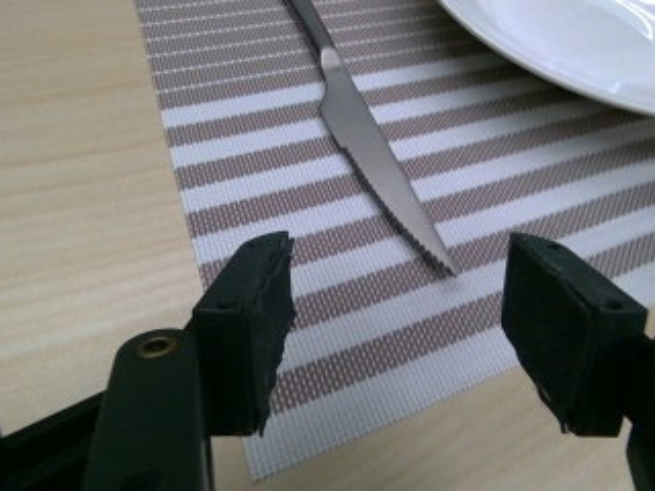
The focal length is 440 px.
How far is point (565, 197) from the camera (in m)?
0.190
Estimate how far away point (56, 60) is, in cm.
19.7
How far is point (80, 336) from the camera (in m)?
0.136
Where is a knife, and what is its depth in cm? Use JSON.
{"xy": [369, 154], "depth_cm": 18.5}
